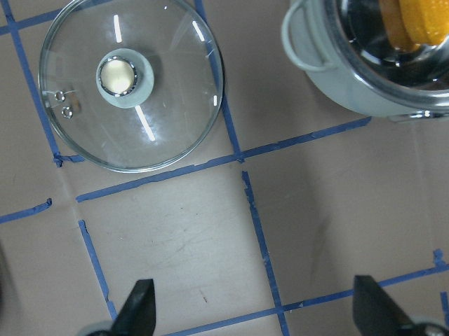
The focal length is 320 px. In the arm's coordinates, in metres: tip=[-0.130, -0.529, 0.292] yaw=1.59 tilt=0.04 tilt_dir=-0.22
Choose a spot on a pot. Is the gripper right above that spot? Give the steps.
Pot: at (330, 84)
Spot straight below the gripper: (237, 179)
Error right in the picture ≈ 0.097 m
Error up in the picture ≈ 0.119 m
Picture right, in the arm's axes = (cos(yaw), sin(yaw)) = (cos(1.59), sin(1.59)) = (-0.019, 1.000)
Picture up, in the arm's axes = (-sin(yaw), cos(yaw)) = (-1.000, -0.019)
Move = error right × picture right + error up × picture up = 0.097 × (-0.019, 1.000) + 0.119 × (-1.000, -0.019) = (-0.121, 0.095) m
Goal = tip + move = (-0.130, -0.529) + (-0.121, 0.095) = (-0.251, -0.434) m
Distance to move = √((-0.121)² + 0.095²) = 0.154 m
Lined up (within 0.02 m)? 0.154 ≥ 0.02, so no
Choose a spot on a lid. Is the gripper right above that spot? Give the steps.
Lid: at (168, 91)
Spot straight below the gripper: (237, 179)
Error right in the picture ≈ -0.092 m
Error up in the picture ≈ 0.120 m
Picture right, in the arm's axes = (cos(yaw), sin(yaw)) = (cos(1.59), sin(1.59)) = (-0.019, 1.000)
Picture up, in the arm's axes = (-sin(yaw), cos(yaw)) = (-1.000, -0.019)
Move = error right × picture right + error up × picture up = -0.092 × (-0.019, 1.000) + 0.120 × (-1.000, -0.019) = (-0.118, -0.094) m
Goal = tip + move = (-0.130, -0.529) + (-0.118, -0.094) = (-0.248, -0.623) m
Distance to move = √((-0.118)² + (-0.094)²) = 0.151 m
Lined up (within 0.02 m)? 0.151 ≥ 0.02, so no
